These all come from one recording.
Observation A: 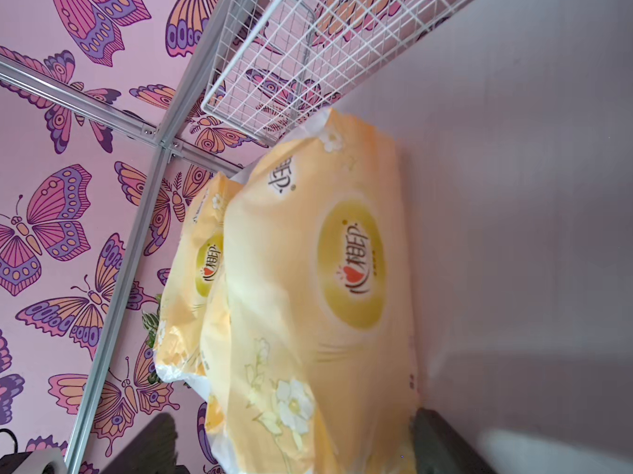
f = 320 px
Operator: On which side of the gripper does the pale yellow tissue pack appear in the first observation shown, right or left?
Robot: Left
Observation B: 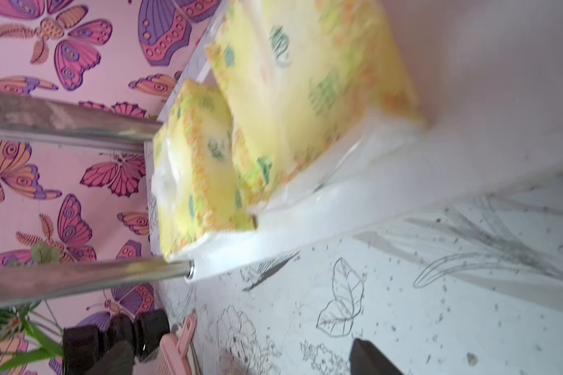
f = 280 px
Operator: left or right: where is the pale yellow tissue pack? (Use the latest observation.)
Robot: Left
